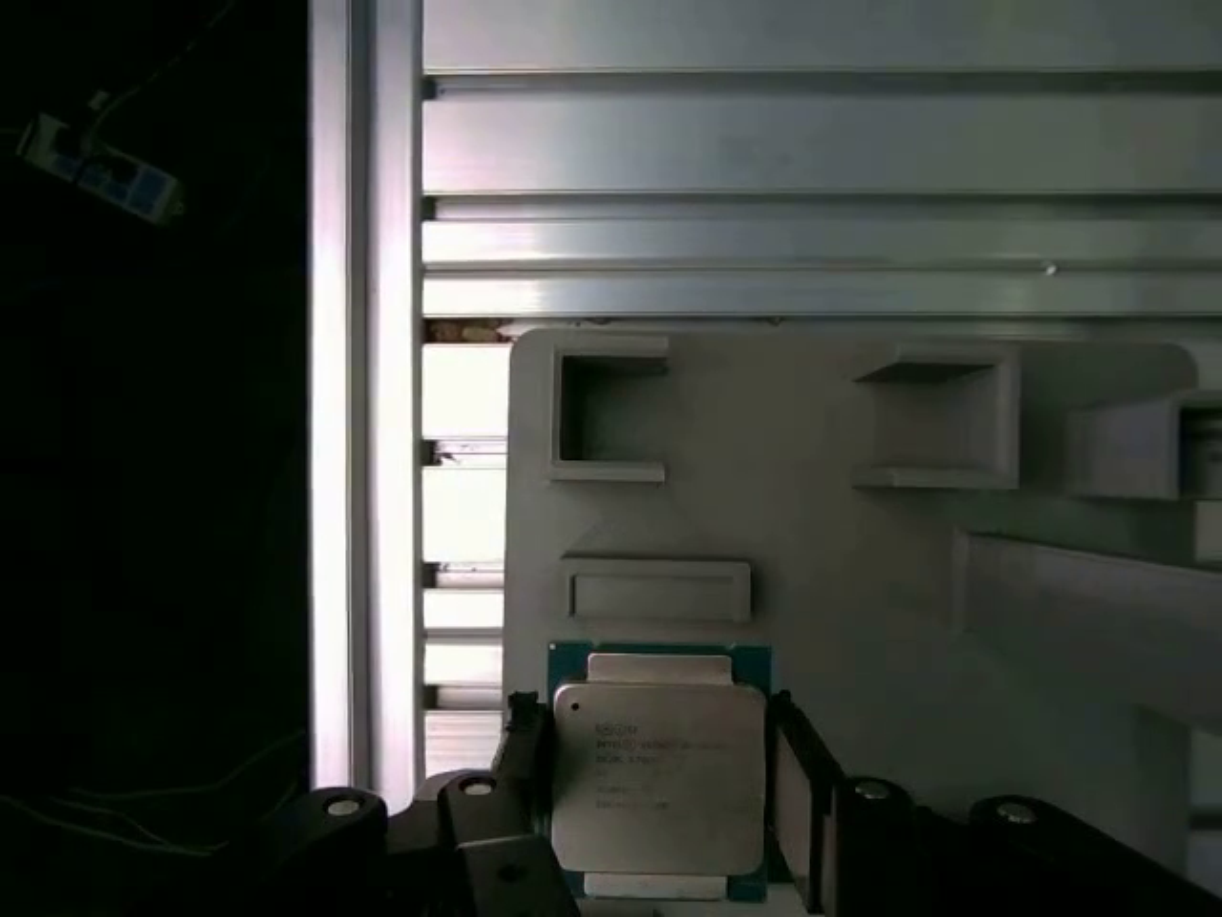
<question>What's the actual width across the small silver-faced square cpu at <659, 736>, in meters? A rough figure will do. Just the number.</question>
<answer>0.04</answer>
